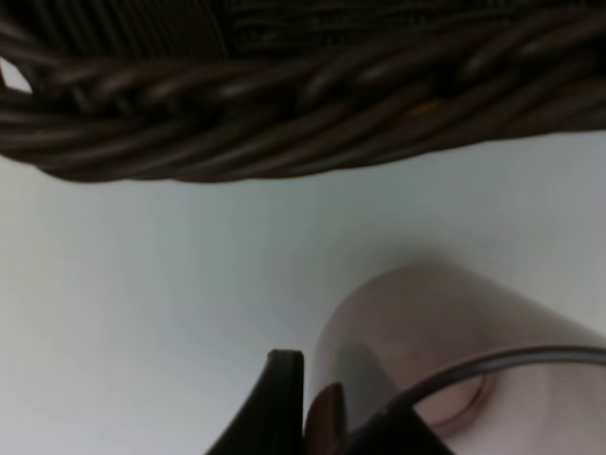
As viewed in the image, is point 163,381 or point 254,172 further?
point 163,381

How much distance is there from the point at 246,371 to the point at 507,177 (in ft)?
0.322

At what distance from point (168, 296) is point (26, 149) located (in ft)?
0.341

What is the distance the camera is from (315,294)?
17.6cm

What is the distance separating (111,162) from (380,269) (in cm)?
10.8

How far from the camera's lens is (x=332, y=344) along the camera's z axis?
17.3 cm

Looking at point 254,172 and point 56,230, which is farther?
point 56,230

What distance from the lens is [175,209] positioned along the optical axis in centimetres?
17.8

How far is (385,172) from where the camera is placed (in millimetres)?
174

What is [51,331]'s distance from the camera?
182 millimetres

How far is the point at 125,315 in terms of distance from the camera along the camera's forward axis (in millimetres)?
180

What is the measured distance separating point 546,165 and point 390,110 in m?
0.107

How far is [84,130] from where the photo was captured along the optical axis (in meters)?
0.080

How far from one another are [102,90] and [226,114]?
1.7cm

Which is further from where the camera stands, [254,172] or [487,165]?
[487,165]

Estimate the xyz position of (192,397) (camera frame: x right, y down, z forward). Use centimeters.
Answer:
(-3.4, 5.4, 18.0)

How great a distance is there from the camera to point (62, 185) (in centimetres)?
18.0

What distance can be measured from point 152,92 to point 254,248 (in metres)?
0.101

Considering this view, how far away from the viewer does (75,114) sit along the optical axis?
81mm

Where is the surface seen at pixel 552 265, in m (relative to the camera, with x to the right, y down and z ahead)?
(0.074, 0.012, 0.172)

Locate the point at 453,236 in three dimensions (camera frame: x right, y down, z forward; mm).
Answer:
(45, 4, 173)
